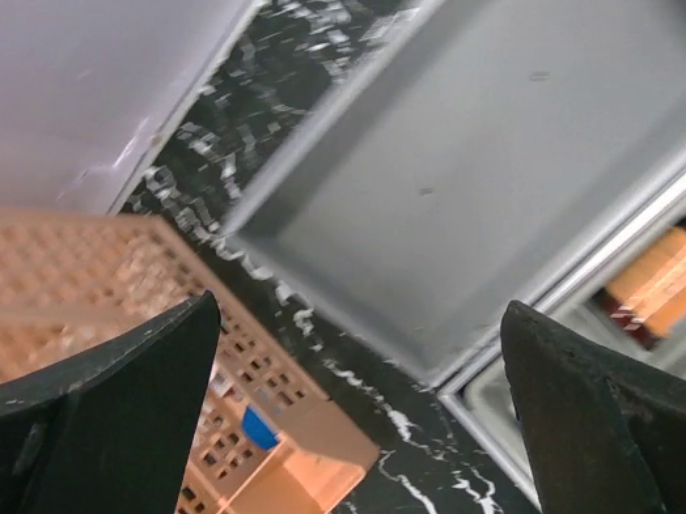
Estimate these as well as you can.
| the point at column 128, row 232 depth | 18.8 inches. |
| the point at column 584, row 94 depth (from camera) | 10.7 inches. |
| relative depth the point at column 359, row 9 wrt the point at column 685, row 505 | 15.0 inches. |
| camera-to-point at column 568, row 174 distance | 11.6 inches. |
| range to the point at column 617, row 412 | 3.1 inches. |
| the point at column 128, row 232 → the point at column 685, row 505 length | 19.0 inches. |
